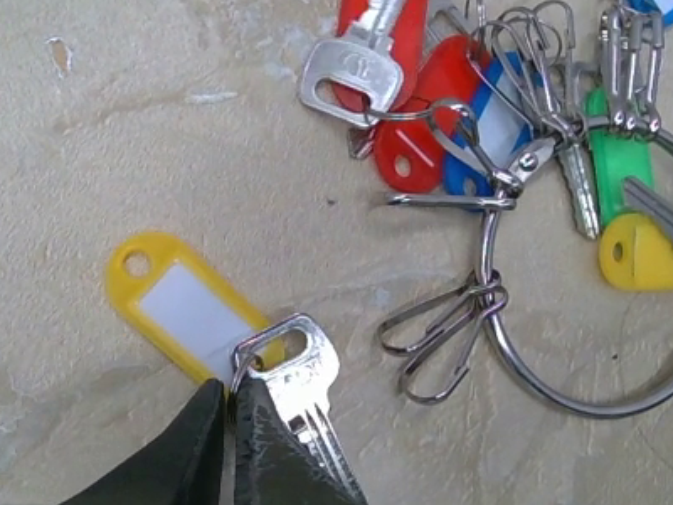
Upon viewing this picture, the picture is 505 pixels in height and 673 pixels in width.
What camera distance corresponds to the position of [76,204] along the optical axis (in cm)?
14.4

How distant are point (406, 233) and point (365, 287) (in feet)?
0.06

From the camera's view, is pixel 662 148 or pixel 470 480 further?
pixel 662 148

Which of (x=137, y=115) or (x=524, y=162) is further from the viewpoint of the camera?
(x=524, y=162)

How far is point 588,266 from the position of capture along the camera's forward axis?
19.6 centimetres

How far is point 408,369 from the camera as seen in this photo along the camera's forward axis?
170 mm

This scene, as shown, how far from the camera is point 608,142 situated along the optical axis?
0.20m

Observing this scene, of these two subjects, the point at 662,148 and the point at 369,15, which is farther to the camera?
the point at 662,148

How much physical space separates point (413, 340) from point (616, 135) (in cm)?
8.7

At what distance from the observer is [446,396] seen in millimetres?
173

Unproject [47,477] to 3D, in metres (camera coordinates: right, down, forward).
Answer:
(-0.063, 0.049, 0.134)

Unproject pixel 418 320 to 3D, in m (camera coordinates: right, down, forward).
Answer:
(0.021, 0.018, 0.173)

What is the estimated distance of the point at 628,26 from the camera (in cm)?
21.2

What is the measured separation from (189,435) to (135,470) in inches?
0.63

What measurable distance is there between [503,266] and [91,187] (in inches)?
4.35

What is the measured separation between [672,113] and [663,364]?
78 mm

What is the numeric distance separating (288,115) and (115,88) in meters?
0.04

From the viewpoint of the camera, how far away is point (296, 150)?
0.17 metres

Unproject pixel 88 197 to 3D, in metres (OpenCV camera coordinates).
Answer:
(-0.057, -0.013, 0.146)

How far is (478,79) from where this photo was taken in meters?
0.18

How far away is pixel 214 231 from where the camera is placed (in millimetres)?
156

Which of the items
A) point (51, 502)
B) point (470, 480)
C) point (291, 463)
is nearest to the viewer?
point (291, 463)

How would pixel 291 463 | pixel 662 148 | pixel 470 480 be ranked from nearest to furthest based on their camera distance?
pixel 291 463 < pixel 470 480 < pixel 662 148
